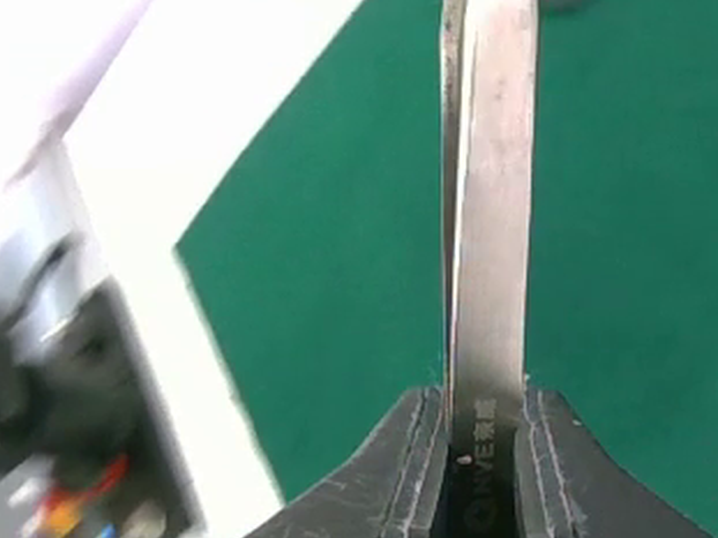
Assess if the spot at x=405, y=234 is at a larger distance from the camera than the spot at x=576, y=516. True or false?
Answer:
True.
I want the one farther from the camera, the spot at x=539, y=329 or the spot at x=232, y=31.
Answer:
The spot at x=232, y=31.
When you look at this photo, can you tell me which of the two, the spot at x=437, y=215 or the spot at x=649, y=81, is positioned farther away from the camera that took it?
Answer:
The spot at x=437, y=215.
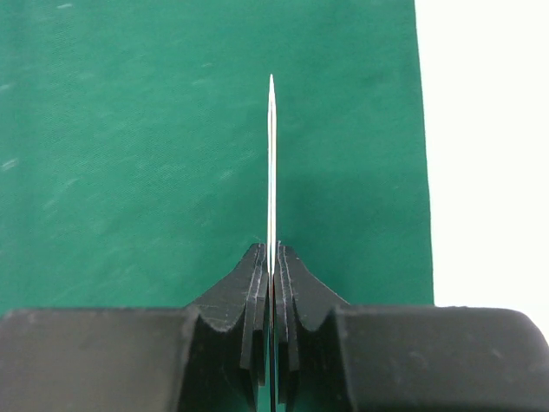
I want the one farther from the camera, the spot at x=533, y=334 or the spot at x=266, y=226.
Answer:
The spot at x=266, y=226.
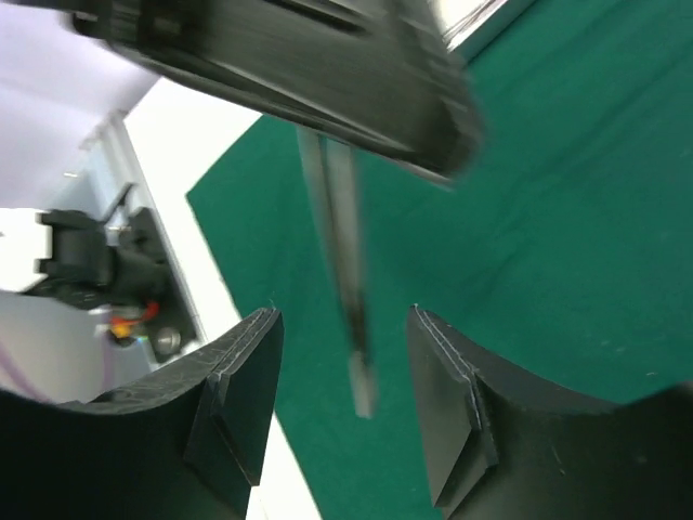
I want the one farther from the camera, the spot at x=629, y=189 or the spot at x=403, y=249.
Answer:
The spot at x=403, y=249.
